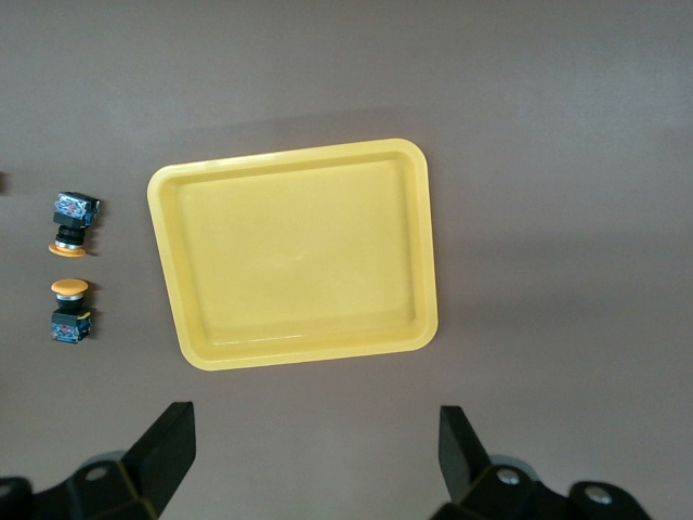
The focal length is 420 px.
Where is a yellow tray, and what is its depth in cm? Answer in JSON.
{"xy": [297, 254], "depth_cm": 54.0}
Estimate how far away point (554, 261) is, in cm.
54.0
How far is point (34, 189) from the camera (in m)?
0.525
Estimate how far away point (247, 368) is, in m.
0.578
